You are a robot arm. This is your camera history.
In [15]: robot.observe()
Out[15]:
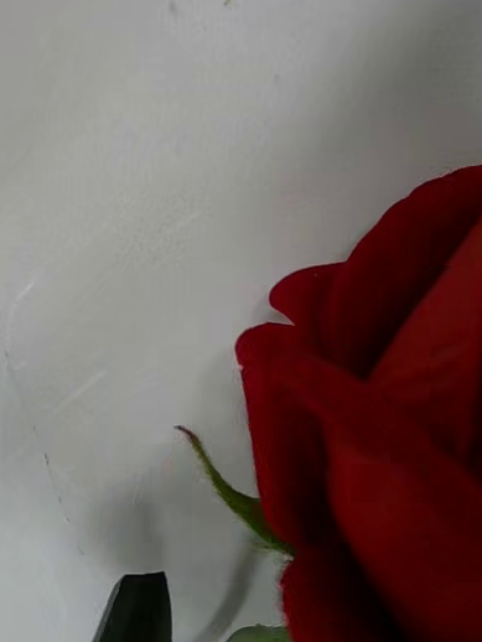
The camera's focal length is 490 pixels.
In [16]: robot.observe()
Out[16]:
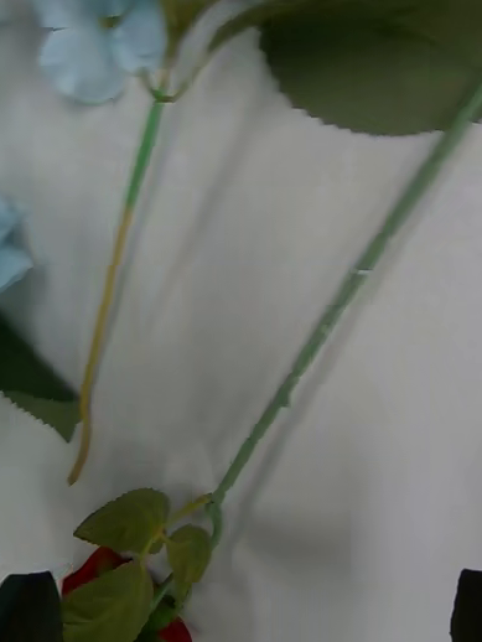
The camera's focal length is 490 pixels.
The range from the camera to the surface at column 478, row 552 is 20 centimeters.
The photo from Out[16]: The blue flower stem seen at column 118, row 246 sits 23 centimeters from the camera.
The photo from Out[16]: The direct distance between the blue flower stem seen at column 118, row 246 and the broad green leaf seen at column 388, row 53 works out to 13 centimeters.
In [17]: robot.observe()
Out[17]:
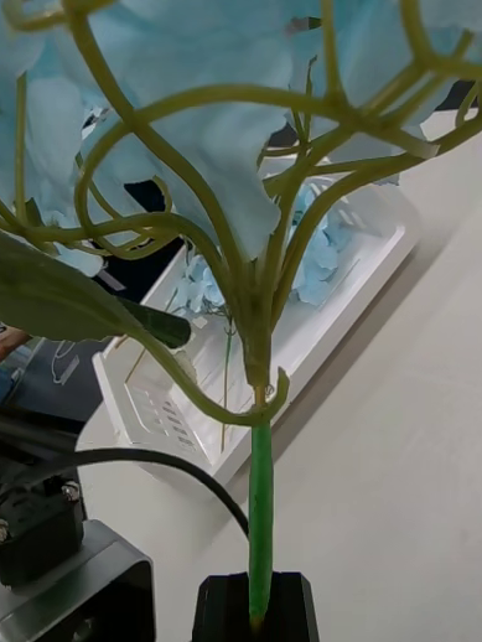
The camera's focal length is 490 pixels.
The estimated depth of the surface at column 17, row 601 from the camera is 12 centimeters.
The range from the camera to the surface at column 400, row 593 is 33 centimeters.
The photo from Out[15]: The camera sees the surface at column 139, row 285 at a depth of 8 centimeters.
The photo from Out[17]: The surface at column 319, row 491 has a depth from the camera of 43 centimeters.
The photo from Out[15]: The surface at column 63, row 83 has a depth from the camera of 7 centimeters.
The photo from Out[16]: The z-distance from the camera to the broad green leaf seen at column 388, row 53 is 18 centimeters.
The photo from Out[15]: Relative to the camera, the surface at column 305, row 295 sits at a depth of 8 centimeters.
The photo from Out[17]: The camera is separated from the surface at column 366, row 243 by 55 centimeters.
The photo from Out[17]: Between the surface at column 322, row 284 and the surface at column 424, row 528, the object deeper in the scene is the surface at column 322, row 284.
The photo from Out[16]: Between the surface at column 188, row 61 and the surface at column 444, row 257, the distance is 13 centimeters.
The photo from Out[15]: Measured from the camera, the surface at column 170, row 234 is 8 centimeters away.
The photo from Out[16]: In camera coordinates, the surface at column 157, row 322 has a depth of 23 centimeters.
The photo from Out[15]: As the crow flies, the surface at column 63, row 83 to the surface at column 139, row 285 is 3 centimeters.
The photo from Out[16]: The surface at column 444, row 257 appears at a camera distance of 18 centimeters.
